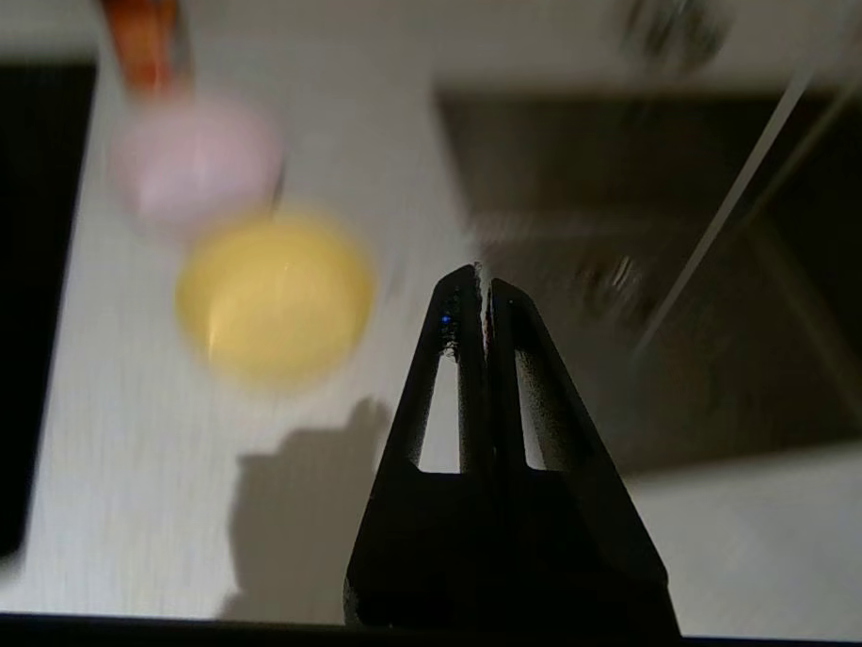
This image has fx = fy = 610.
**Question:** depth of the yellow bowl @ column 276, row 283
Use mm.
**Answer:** Roughly 413 mm.

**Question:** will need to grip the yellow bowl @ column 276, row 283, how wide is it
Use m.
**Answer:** It measures about 0.117 m.

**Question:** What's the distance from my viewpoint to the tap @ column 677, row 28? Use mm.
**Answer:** 612 mm from the camera.

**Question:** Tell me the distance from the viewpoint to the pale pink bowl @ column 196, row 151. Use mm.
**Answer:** Depth: 481 mm.

